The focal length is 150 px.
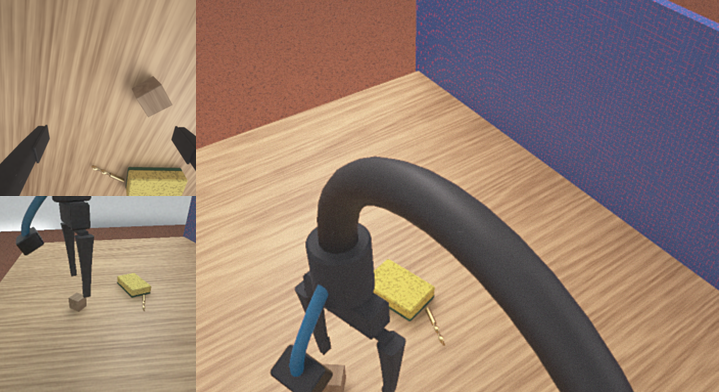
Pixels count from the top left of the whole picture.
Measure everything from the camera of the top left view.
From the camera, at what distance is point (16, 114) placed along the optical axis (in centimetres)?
22.6

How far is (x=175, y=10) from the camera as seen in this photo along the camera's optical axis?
158 millimetres

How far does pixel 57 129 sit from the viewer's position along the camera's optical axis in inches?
9.29

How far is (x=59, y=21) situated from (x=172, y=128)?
0.218 meters

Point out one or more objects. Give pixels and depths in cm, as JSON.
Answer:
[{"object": "block", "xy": [151, 96], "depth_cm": 16.9}, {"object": "sponge", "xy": [155, 181], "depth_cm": 24.5}]

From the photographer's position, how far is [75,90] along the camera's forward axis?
0.204 metres

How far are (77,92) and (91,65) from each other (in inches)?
1.67

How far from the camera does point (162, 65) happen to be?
0.606 ft

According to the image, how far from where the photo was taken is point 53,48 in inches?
7.12

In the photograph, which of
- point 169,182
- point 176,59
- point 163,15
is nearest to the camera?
point 163,15

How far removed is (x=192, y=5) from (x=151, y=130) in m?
0.169

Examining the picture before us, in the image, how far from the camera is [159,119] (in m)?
0.221

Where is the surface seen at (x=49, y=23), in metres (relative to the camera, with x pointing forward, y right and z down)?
(0.169, -0.056, -0.086)

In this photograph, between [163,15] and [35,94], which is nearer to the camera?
[163,15]

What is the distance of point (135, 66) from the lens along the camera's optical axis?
187 millimetres

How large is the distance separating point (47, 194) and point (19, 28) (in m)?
0.322

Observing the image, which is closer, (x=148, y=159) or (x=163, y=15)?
(x=163, y=15)

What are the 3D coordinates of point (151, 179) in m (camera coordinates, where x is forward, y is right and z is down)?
(0.245, 0.091, 0.138)
